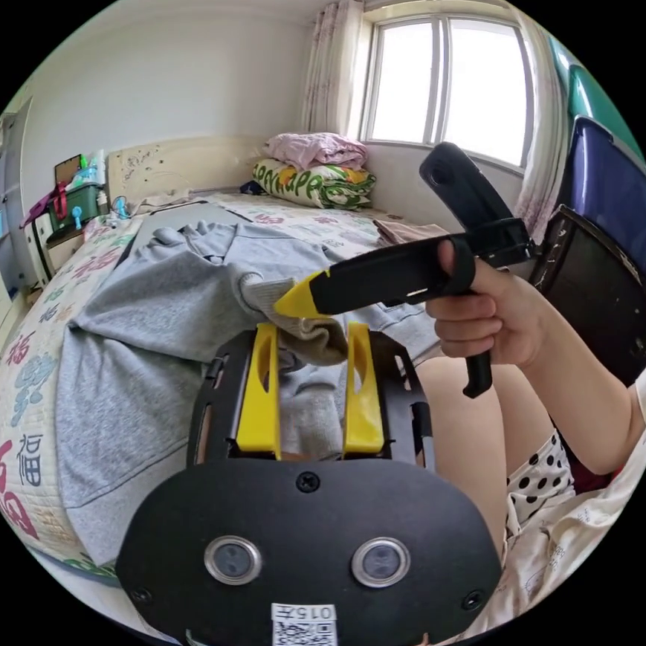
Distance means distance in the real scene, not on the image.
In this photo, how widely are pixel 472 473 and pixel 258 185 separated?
262.9cm

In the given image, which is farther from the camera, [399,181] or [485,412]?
[399,181]

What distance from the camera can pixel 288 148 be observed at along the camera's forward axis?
1.47m

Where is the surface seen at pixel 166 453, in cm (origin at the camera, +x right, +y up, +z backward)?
(-18.2, -15.6, -17.3)

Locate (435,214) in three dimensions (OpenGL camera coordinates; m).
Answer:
(0.906, 0.856, -1.401)

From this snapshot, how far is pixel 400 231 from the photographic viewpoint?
0.86 metres

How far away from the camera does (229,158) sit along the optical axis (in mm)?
1896

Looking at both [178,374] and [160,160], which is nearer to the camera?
[178,374]

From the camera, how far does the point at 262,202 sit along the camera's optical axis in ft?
5.10

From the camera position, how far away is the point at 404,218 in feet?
5.42

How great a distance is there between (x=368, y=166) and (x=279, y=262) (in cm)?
185.8

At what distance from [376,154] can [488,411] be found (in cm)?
217.9

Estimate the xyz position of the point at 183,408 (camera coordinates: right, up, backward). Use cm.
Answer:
(-18.1, -11.3, -22.2)

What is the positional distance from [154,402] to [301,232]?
0.84 meters

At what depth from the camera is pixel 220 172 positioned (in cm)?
192.9

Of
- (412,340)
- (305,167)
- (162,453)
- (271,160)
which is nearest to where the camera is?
(162,453)

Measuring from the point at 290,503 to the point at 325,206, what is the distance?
72.17 inches

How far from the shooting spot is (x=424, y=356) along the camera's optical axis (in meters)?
0.36

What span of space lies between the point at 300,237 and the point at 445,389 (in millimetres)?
742

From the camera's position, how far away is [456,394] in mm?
264

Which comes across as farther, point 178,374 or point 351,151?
point 351,151

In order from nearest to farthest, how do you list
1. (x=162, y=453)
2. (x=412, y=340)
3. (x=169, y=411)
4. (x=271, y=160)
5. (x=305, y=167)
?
1. (x=162, y=453)
2. (x=169, y=411)
3. (x=412, y=340)
4. (x=305, y=167)
5. (x=271, y=160)

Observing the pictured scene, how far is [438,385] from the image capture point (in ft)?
0.95
